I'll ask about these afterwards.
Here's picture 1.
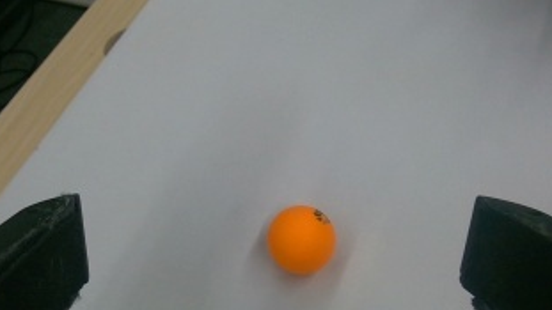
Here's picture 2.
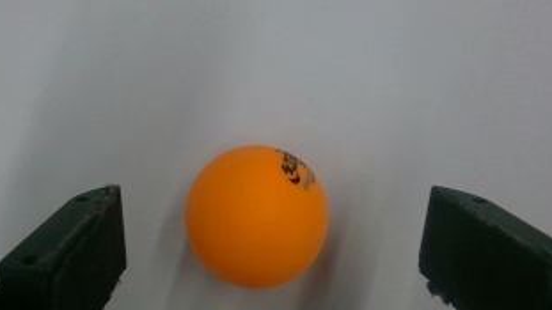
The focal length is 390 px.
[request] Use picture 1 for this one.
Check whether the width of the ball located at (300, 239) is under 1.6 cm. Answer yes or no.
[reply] no
